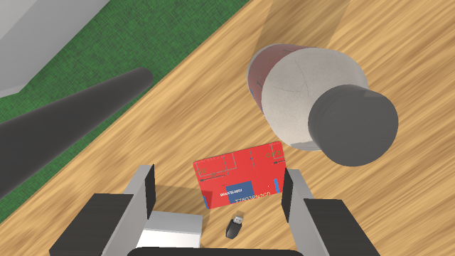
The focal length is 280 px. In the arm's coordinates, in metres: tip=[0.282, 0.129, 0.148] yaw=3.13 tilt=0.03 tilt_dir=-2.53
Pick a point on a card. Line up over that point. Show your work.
Card: at (241, 175)
Where the gripper would land: (218, 122)
Gap right in the image ≈ 0.023 m
Gap up in the image ≈ -0.053 m
Image right, in the arm's axes = (cos(yaw), sin(yaw)) = (cos(3.13), sin(3.13)) = (-1.000, 0.012)
Image up, in the arm's axes = (-sin(yaw), cos(yaw)) = (-0.012, -1.000)
Move = gap right × image right + gap up × image up = 0.023 × (-1.000, 0.012) + (-0.053) × (-0.012, -1.000) = (-0.022, 0.053) m
Target = tip + move = (0.282, 0.129) + (-0.022, 0.053) = (0.260, 0.182) m
Distance to move = √((-0.022)² + 0.053²) = 0.057 m
Lined up to begin with (within 0.02 m)? 0.057 ≥ 0.02, so no
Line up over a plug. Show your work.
Plug: at (234, 227)
Where the gripper would land: (218, 122)
Gap right in the image ≈ 0.018 m
Gap up in the image ≈ -0.108 m
Image right, in the arm's axes = (cos(yaw), sin(yaw)) = (cos(3.13), sin(3.13)) = (-1.000, 0.012)
Image up, in the arm's axes = (-sin(yaw), cos(yaw)) = (-0.012, -1.000)
Move = gap right × image right + gap up × image up = 0.018 × (-1.000, 0.012) + (-0.108) × (-0.012, -1.000) = (-0.017, 0.108) m
Target = tip + move = (0.282, 0.129) + (-0.017, 0.108) = (0.265, 0.237) m
Distance to move = √((-0.017)² + 0.108²) = 0.109 m
Lined up to begin with (within 0.02 m)? 0.109 ≥ 0.02, so no
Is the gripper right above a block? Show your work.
Block: at (171, 230)
Where the gripper would land: (218, 122)
Gap right in the image ≈ -0.041 m
Gap up in the image ≈ -0.095 m
Image right, in the arm's axes = (cos(yaw), sin(yaw)) = (cos(3.13), sin(3.13)) = (-1.000, 0.012)
Image up, in the arm's axes = (-sin(yaw), cos(yaw)) = (-0.012, -1.000)
Move = gap right × image right + gap up × image up = -0.041 × (-1.000, 0.012) + (-0.095) × (-0.012, -1.000) = (0.042, 0.095) m
Target = tip + move = (0.282, 0.129) + (0.042, 0.095) = (0.324, 0.224) m
Distance to move = √(0.042² + 0.095²) = 0.104 m
Lined up (within 0.02 m)? 0.104 ≥ 0.02, so no
